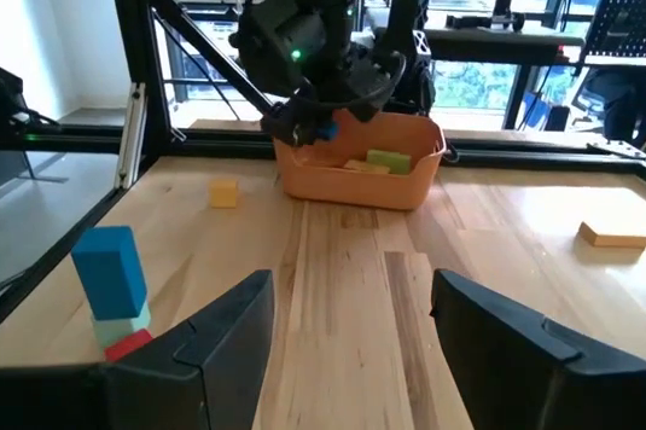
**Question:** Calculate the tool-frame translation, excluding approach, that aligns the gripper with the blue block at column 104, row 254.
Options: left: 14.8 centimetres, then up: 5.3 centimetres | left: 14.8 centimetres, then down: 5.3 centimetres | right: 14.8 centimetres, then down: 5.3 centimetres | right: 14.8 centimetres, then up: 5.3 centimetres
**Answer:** left: 14.8 centimetres, then down: 5.3 centimetres

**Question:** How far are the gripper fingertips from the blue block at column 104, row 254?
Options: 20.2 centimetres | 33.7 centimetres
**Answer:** 20.2 centimetres

